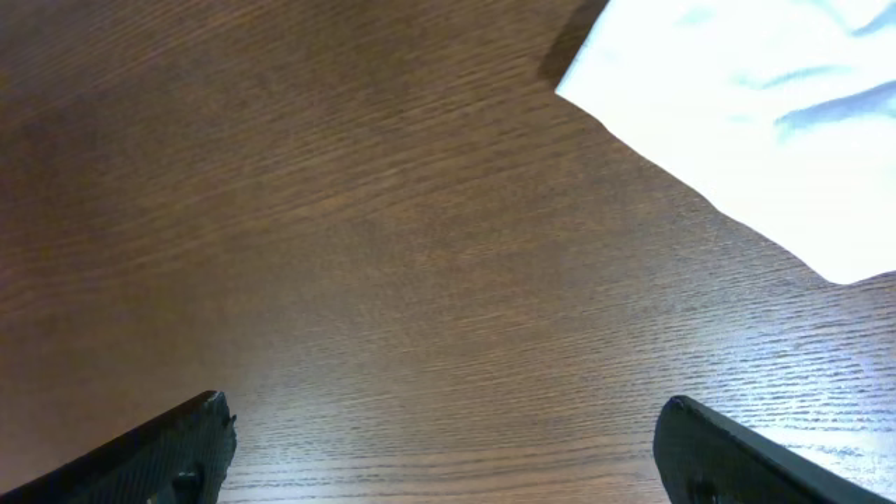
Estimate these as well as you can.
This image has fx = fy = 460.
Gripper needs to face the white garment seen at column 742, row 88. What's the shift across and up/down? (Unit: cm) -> right 11.3 cm; up 5.6 cm
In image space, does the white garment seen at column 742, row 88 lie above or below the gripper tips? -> above
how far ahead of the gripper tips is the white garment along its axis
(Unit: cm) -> 11.1 cm
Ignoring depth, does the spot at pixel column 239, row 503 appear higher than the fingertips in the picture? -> no
